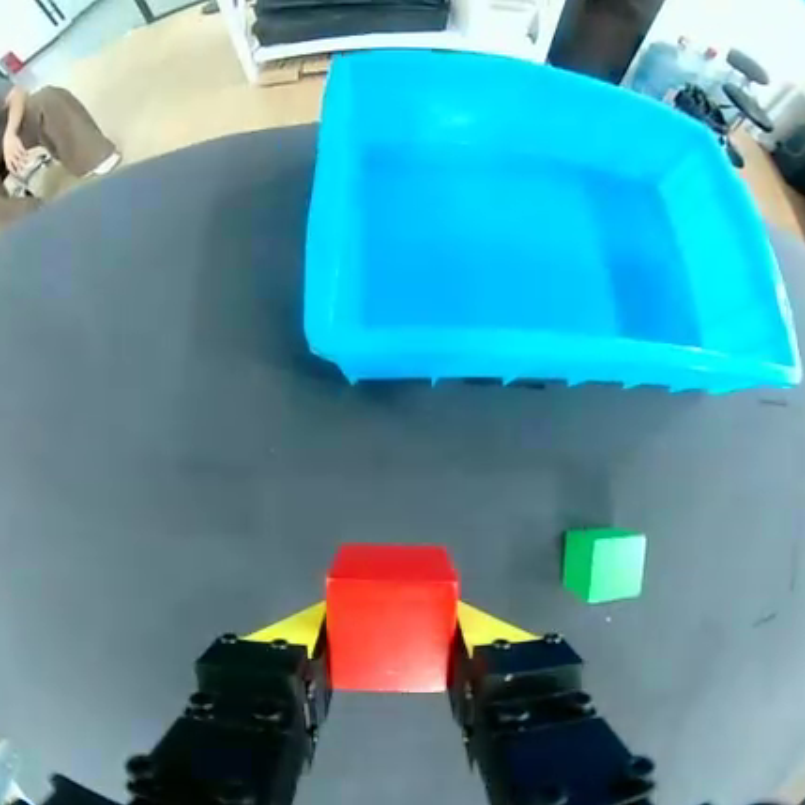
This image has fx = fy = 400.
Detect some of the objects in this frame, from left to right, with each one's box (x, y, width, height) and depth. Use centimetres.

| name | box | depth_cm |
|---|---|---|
| blue plastic bin | [304, 51, 497, 341] | 17.9 |
| green cube | [563, 529, 83, 75] | 14.9 |

